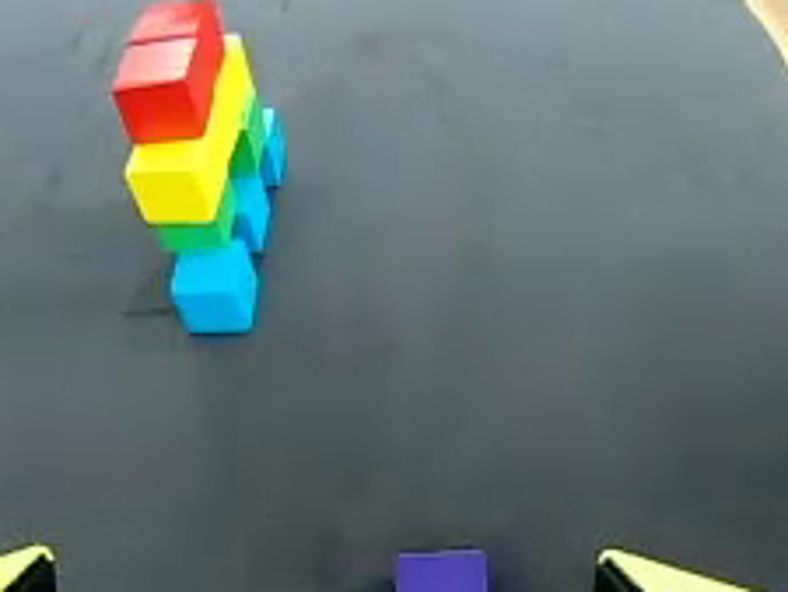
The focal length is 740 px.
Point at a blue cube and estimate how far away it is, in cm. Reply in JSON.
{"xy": [211, 285], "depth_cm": 31.7}
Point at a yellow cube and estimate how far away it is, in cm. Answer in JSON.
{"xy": [173, 180], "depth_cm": 28.1}
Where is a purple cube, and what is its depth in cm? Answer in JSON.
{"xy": [439, 583], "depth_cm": 22.9}
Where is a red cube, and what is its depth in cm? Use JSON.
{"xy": [166, 82], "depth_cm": 26.4}
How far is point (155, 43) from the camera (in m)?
0.28
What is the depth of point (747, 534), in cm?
24.6
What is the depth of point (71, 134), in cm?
44.8
